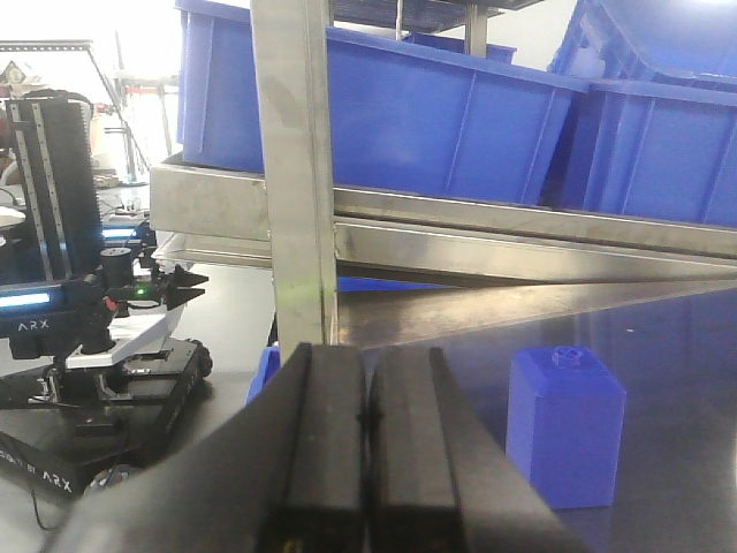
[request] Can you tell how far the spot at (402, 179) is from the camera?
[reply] Somewhere near 0.670 metres.
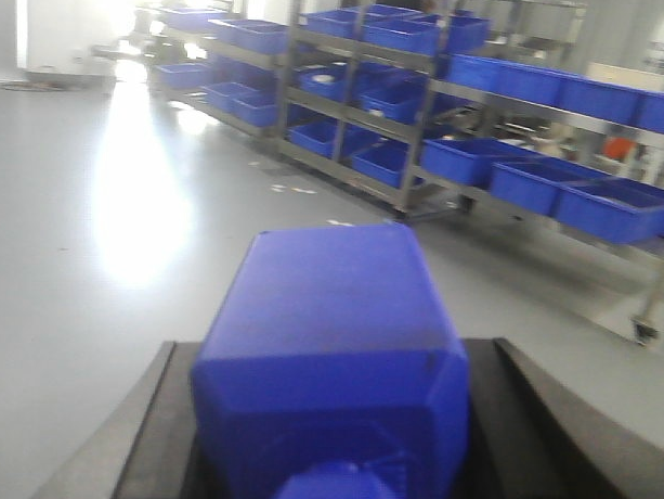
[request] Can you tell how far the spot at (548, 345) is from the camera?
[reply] Somewhere near 2.136 metres.
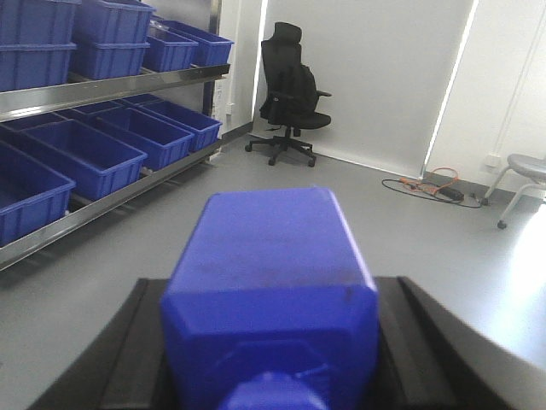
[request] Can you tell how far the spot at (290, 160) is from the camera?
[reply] Somewhere near 3.553 metres.
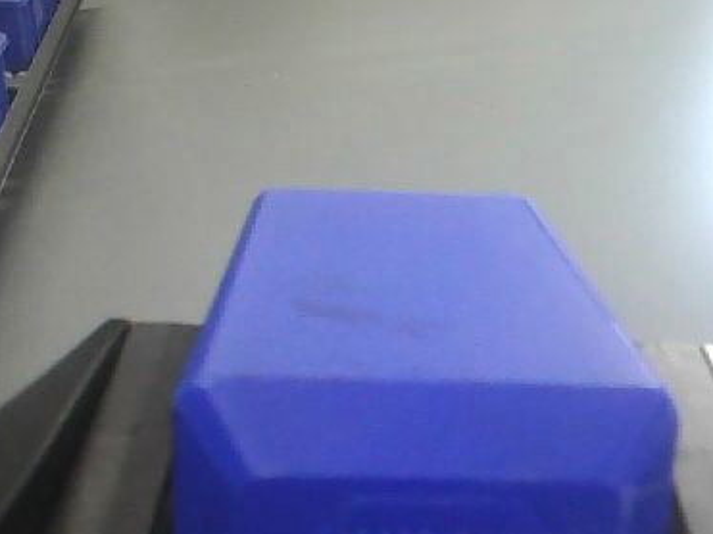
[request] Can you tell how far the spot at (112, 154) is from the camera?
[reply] Somewhere near 2.101 metres.
